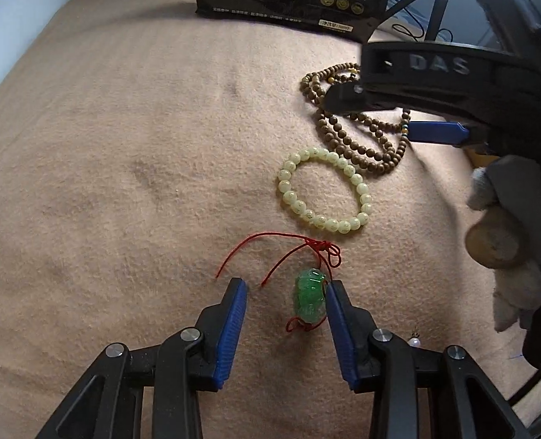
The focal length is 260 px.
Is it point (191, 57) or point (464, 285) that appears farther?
point (191, 57)

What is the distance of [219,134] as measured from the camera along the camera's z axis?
0.161 m

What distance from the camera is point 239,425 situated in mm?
98

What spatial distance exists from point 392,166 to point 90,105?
9.49 inches

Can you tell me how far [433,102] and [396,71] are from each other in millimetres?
21

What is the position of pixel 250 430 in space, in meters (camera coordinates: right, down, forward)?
(-0.012, 0.106, 0.097)

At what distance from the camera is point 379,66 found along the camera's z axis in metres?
0.078

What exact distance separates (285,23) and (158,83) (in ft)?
0.620

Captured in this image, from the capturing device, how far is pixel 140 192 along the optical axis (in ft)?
0.444

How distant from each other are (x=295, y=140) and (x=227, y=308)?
0.399 feet

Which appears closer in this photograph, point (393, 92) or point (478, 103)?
point (478, 103)

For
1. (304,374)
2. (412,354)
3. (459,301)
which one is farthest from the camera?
(459,301)

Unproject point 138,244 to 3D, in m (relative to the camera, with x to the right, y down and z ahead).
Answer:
(-0.070, 0.013, 0.124)

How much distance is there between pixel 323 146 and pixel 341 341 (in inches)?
5.23

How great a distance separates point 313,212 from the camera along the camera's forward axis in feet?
0.491

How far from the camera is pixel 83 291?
10.7 centimetres

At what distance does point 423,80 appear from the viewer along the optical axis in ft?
0.237

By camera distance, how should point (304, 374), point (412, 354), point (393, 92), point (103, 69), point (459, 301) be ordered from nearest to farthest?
point (412, 354), point (393, 92), point (304, 374), point (459, 301), point (103, 69)

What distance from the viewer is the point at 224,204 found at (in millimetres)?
142

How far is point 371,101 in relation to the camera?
0.357 ft

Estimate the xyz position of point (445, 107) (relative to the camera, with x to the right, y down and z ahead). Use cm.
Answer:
(7.1, -4.7, 8.0)

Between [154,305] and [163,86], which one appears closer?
[154,305]

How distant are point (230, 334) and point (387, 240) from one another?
115mm
